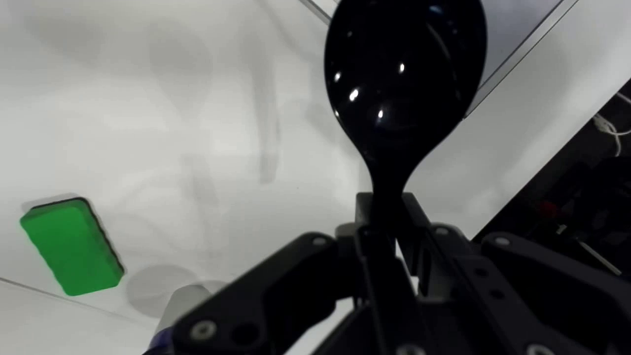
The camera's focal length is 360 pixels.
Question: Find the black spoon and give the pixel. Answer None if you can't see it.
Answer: <402, 74>

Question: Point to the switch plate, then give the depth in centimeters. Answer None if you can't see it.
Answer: None

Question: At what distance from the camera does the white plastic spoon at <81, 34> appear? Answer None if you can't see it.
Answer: None

